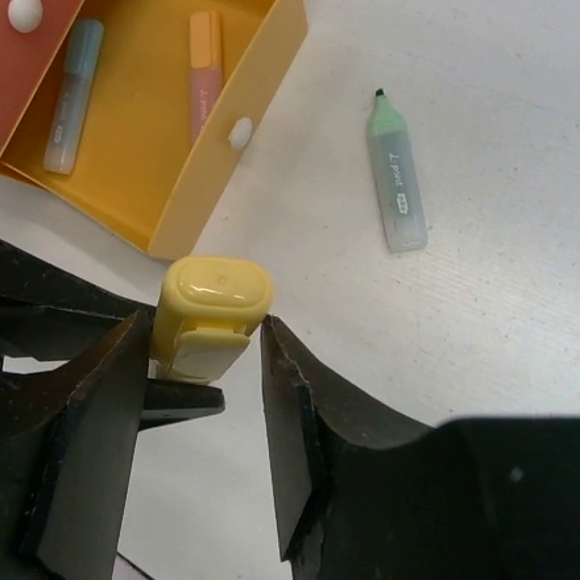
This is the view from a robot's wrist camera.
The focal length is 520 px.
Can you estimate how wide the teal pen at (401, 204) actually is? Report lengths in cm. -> around 2.2 centimetres
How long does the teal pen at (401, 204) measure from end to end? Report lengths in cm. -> around 10.3 centimetres
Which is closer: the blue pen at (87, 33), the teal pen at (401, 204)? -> the teal pen
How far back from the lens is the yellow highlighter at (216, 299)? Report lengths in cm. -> around 10.3 centimetres
